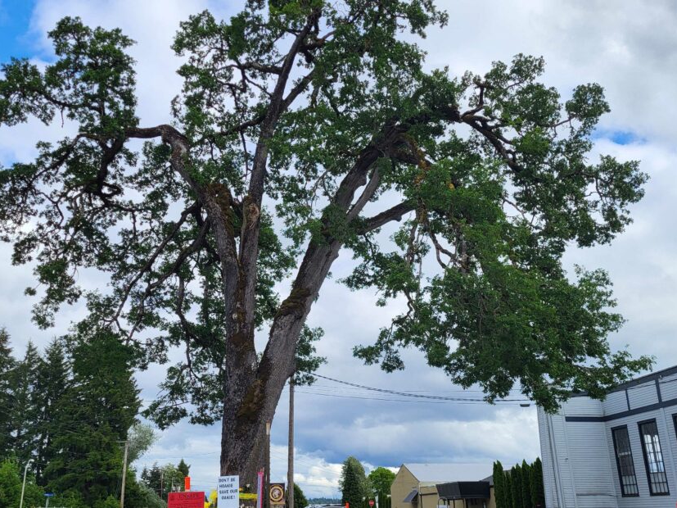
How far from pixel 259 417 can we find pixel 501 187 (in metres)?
6.35

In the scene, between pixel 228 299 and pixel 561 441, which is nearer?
pixel 228 299

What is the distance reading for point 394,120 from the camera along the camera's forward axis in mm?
14551

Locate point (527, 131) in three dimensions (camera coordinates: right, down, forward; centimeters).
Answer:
(425, -276, 1410)

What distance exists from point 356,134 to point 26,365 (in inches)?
2438

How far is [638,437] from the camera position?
77.5ft

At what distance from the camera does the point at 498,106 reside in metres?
14.7

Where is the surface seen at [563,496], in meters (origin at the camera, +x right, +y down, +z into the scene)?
(8.82, 9.51, 24.62)

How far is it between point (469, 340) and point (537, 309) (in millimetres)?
1601

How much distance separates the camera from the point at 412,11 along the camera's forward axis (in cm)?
1541

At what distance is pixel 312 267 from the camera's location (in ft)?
43.5

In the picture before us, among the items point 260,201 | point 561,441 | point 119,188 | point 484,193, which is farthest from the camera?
point 561,441

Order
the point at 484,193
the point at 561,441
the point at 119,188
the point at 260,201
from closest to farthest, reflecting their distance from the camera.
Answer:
the point at 484,193, the point at 260,201, the point at 119,188, the point at 561,441

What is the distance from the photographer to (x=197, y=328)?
16.9 m

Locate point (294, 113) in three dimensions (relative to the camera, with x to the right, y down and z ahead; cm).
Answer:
(-97, -308, 1359)

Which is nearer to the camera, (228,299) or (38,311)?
(228,299)

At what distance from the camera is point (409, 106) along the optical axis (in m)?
13.9

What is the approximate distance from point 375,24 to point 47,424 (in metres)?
56.4

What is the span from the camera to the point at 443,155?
1488cm

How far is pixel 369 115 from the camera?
14.0 meters

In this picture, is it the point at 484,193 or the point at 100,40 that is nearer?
the point at 484,193

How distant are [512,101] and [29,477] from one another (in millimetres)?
52570

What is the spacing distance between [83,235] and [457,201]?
10567mm
